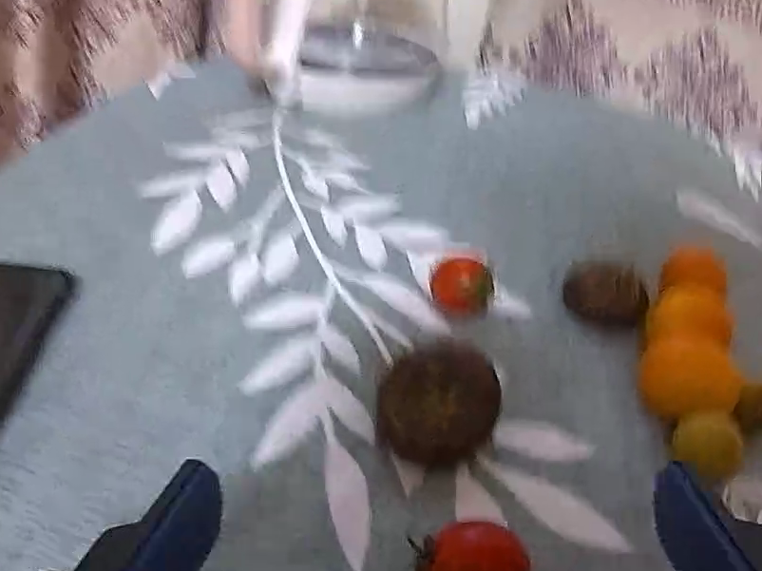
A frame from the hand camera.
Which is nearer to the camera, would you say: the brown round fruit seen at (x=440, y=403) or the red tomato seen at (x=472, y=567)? red tomato
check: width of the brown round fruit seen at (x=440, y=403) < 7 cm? Yes.
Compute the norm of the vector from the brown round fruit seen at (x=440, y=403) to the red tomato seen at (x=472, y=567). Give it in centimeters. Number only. 5.8
